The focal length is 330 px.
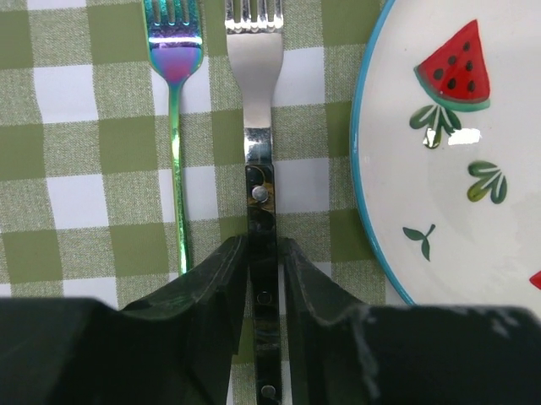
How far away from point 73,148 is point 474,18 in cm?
17.9

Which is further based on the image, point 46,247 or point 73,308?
point 46,247

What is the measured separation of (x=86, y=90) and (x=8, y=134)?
0.041m

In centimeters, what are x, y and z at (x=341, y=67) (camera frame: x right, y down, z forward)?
(2.9, -6.0, 14.2)

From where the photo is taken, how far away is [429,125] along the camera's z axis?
13.8 centimetres

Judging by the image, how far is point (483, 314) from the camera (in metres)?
0.033

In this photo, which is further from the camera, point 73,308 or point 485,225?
point 485,225

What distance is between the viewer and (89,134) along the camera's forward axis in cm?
14.5

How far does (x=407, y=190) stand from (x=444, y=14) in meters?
0.072

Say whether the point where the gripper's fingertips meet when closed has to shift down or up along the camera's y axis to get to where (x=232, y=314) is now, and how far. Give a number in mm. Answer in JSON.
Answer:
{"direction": "down", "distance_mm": 22}

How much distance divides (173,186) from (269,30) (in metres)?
0.078

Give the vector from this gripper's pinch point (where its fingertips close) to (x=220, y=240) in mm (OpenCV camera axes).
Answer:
(-20, 0, 1)

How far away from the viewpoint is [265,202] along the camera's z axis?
0.140 metres

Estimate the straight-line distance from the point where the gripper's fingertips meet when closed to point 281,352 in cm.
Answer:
5.4

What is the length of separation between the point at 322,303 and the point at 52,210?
0.443 ft

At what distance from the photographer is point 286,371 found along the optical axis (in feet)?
0.519

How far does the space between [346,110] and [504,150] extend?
70 mm

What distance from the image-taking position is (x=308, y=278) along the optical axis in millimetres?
94

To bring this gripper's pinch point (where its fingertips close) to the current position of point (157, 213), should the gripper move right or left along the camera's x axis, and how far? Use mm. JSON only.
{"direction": "left", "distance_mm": 48}

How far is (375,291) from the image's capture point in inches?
6.05

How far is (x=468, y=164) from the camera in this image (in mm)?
141

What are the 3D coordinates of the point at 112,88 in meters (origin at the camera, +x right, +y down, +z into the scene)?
(-0.070, -0.051, 0.143)

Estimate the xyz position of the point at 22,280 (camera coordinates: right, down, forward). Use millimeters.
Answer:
(-117, 35, 152)

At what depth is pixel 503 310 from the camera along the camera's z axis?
33mm
